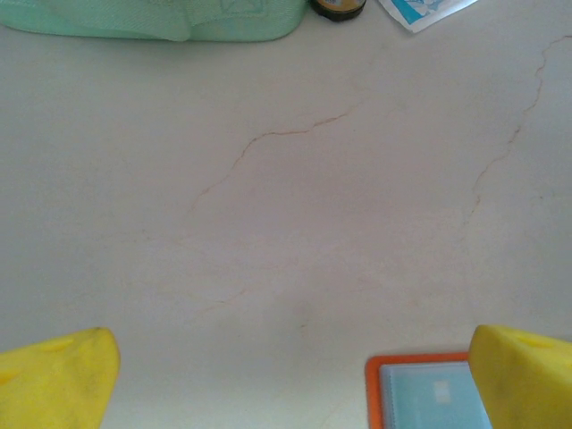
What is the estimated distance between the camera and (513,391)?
7.6cm

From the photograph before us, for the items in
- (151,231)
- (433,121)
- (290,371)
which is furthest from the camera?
(433,121)

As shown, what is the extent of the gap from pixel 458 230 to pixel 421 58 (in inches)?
5.22

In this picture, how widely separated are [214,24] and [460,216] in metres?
0.213

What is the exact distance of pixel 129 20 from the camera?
8.94 inches

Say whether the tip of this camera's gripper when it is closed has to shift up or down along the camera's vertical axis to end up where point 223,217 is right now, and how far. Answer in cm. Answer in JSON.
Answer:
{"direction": "up", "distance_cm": 3.2}

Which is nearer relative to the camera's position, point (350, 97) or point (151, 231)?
point (151, 231)

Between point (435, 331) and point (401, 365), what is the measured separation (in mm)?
30

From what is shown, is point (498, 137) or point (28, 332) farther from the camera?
point (498, 137)

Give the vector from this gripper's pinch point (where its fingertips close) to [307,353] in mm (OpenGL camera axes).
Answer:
(11, -48, -116)

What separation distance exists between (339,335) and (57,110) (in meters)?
0.250

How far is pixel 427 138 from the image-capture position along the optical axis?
24.6 centimetres

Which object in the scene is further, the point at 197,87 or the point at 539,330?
the point at 197,87

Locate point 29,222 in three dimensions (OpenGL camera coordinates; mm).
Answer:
(-170, -6, -230)

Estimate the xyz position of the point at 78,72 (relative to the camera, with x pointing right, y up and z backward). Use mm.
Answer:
(-155, 105, -259)

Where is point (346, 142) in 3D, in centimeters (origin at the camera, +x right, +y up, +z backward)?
(4.2, 5.0, -24.5)

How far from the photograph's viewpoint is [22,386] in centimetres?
6.4

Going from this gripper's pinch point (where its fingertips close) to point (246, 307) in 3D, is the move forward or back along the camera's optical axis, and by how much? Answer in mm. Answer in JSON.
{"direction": "forward", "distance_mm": 123}

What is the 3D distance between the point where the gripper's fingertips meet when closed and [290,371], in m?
0.127

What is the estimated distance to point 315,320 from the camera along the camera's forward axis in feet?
0.703

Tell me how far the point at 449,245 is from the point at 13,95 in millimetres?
324

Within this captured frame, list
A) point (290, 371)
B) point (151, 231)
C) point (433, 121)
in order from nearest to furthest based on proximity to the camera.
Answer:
point (290, 371), point (151, 231), point (433, 121)

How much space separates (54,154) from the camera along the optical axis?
243 millimetres

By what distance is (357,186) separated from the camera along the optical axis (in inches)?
9.32

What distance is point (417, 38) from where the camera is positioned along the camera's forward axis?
268mm

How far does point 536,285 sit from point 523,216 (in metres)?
0.045

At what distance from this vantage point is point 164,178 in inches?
9.37
